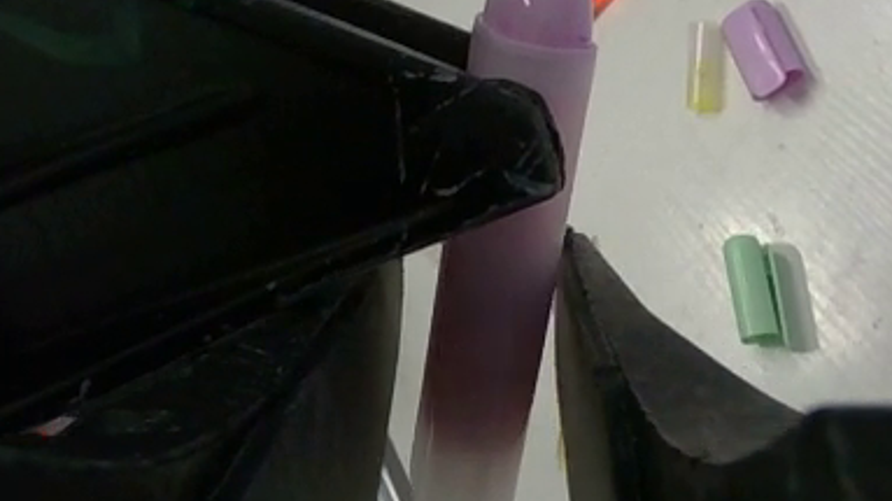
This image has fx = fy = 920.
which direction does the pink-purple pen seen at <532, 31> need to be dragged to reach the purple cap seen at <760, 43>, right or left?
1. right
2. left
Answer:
1.
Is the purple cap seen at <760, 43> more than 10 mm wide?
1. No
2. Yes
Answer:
2.
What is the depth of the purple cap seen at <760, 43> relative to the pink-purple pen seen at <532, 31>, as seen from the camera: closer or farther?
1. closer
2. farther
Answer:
2.
